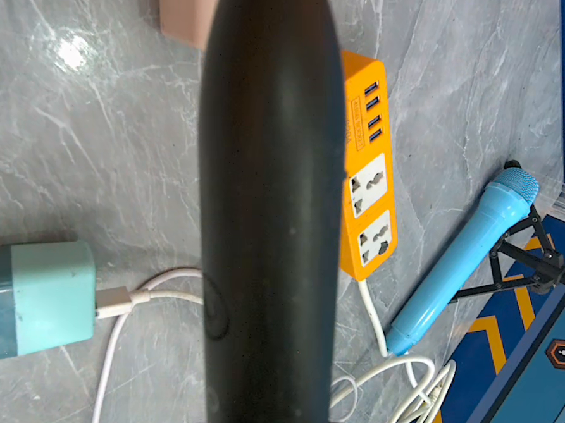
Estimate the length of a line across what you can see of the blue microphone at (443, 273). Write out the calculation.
Actual span ~ 22.9 cm
Edges: (386, 341), (529, 174)
Apparent span = sqrt((529 - 386)**2 + (341 - 174)**2) = 220 px
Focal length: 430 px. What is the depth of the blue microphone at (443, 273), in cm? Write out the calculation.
Depth = focal length * actual span / apparent span = 430 * 22.9 / 220 = 44.8 cm
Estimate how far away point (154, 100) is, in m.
0.207
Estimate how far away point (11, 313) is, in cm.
17.6
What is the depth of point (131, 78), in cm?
19.6
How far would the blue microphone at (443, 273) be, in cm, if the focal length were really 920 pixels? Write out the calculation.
Depth = focal length * actual span / apparent span = 920 * 22.9 / 220 = 95.8 cm
